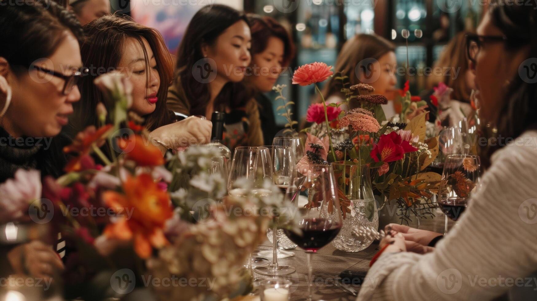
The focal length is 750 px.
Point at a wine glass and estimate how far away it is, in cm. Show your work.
Location: (253, 173)
Edges: (249, 146), (253, 266)
Span in pixels = √((253 − 249)² + (266 − 146)²) = 120 px
Physical span ≈ 22.9 cm
Distance = focal length × physical span / span in pixels = 750 × 22.9 / 120 = 143.1 cm
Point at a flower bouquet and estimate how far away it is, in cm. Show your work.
Location: (373, 142)
Edges: (296, 72), (433, 204)
Span in pixels = √((433 − 296)² + (204 − 72)²) = 190 px
Physical span ≈ 40.3 cm
Distance = focal length × physical span / span in pixels = 750 × 40.3 / 190 = 159.1 cm
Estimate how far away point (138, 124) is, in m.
1.033
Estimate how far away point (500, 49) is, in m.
1.202
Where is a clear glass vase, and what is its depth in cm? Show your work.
Location: (355, 205)
Edges: (354, 162), (356, 251)
Span in pixels = √((356 − 354)² + (251 − 162)²) = 89 px
Physical span ≈ 17.7 cm
Distance = focal length × physical span / span in pixels = 750 × 17.7 / 89 = 149.2 cm
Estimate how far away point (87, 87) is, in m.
1.842
